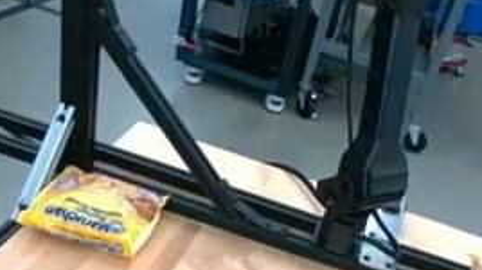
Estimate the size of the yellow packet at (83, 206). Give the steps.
True size ≈ 13.8 cm
Endpoints: (40, 193), (153, 228)
Apparent size = √((153 - 40)² + (228 - 193)²) = 118 px
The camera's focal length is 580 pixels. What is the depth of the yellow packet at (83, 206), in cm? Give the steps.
Depth = focal length · true size / apparent size = 580 · 13.8 / 118 = 67.8 cm
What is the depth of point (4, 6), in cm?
304.2
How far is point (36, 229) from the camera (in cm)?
67.8
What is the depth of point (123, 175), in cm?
78.4
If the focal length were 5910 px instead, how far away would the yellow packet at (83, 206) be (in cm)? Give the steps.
Depth = focal length · true size / apparent size = 5910 · 13.8 / 118 = 691.2 cm
